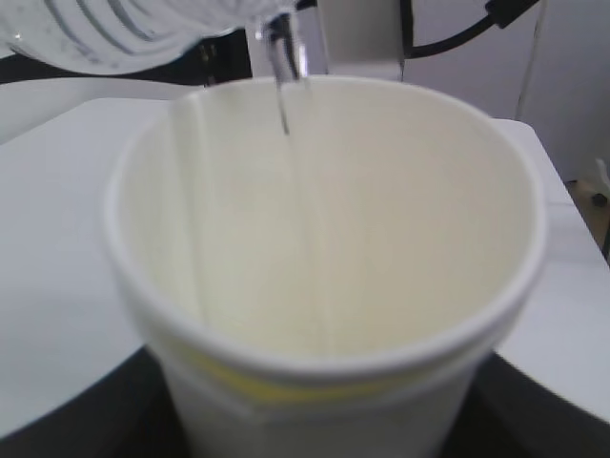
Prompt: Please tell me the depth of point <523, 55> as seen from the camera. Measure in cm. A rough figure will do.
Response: 121 cm

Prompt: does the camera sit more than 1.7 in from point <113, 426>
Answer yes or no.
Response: yes

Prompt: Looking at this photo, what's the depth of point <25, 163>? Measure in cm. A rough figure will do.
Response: 46 cm

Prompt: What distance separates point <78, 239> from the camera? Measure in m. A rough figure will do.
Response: 0.35 m

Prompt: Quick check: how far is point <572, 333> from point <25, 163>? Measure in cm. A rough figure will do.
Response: 48 cm

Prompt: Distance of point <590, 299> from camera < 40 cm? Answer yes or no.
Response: yes

